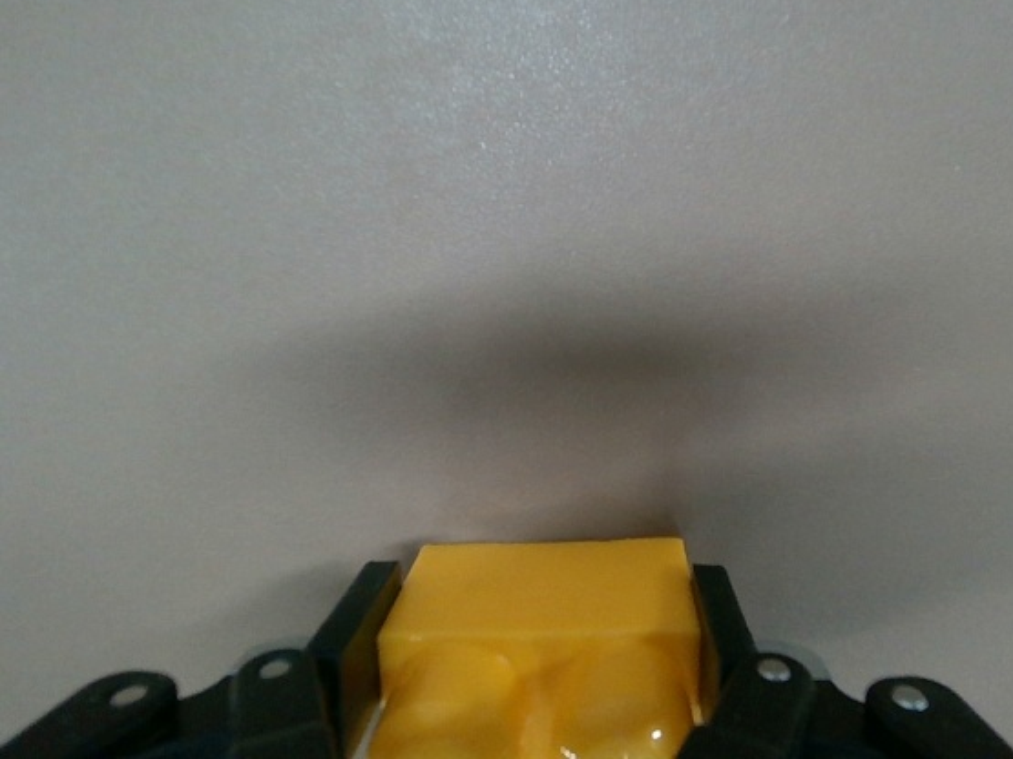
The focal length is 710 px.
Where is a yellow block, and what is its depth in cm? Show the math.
Position in the image: (524, 650)
Endpoints: (380, 648), (698, 648)
Span in pixels = 698 - 380 = 318 px
Actual span ≈ 5.9 cm
Distance from the camera = focal length × actual span / span in pixels = 710 × 5.9 / 318 = 13.2 cm
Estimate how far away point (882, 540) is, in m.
0.167
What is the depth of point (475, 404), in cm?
15.9
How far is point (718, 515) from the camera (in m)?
0.165
